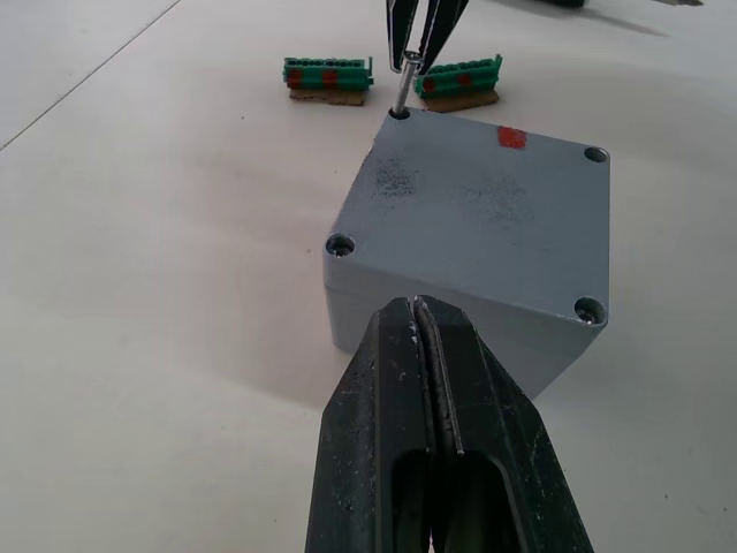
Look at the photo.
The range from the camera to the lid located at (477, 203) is 12.6 cm.
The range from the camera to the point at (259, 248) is 17.6 cm.
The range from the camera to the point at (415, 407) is 6.1 cm.
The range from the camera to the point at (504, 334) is 11.2 cm.
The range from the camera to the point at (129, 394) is 14.2 cm.
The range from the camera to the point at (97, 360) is 14.8 cm.
